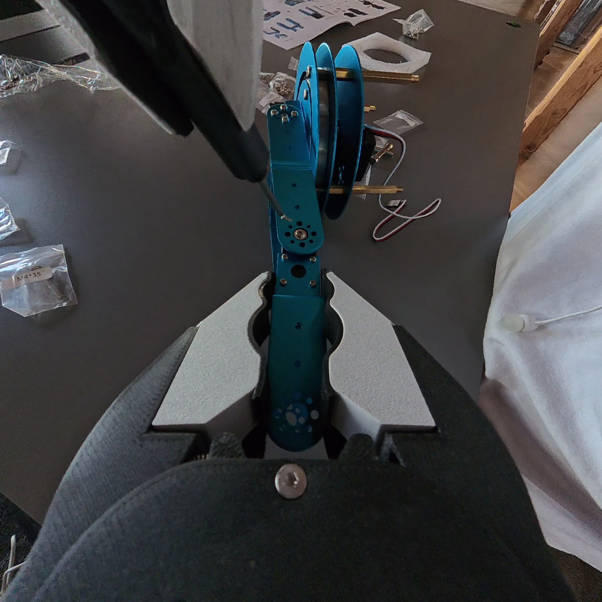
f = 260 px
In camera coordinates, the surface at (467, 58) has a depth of 0.505m.
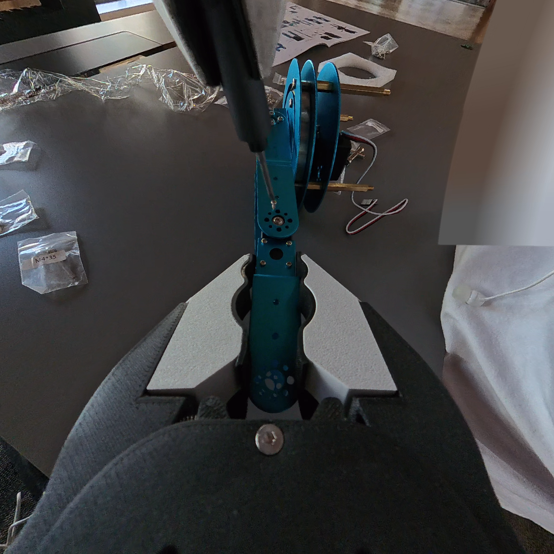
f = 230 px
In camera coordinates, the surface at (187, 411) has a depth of 0.062m.
